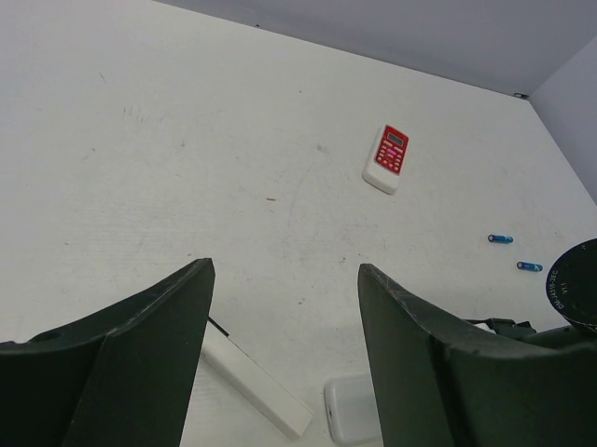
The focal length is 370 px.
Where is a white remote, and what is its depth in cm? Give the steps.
Location: (386, 157)
Edge pixels: (370, 152), (401, 164)
Apparent size = √((401 - 370)² + (164 - 152)²) = 33 px
Real size ≈ 5.1 cm
Distance = focal length · real size / apparent size = 370 · 5.1 / 33 = 57.2 cm
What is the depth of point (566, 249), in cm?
62.1
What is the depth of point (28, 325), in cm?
29.0
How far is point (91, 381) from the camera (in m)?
0.065
